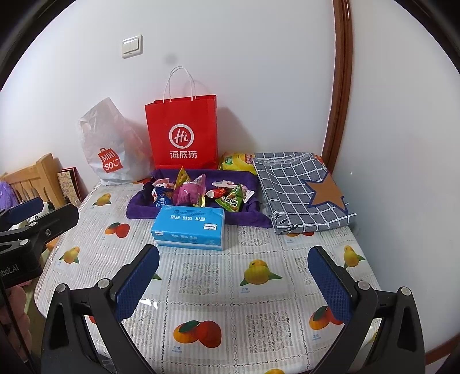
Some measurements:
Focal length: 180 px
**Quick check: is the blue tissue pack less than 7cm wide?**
no

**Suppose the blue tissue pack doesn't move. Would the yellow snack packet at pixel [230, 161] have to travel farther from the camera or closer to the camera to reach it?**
closer

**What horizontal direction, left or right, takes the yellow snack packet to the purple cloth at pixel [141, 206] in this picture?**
left

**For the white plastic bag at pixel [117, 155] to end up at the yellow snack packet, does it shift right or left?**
right

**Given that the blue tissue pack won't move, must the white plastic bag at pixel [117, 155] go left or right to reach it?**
right

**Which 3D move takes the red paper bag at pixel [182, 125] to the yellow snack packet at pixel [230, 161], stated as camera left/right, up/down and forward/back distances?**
right by 14.7cm, down by 9.8cm, forward by 11.4cm

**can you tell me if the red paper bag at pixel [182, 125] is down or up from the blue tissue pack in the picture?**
up

